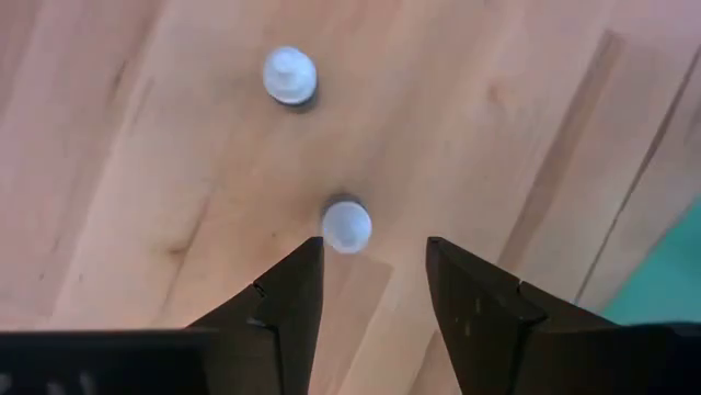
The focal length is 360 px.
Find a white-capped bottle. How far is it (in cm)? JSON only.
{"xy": [345, 224], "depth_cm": 12.5}
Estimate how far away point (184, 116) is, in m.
0.15
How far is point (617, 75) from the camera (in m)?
0.16
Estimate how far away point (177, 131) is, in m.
0.15
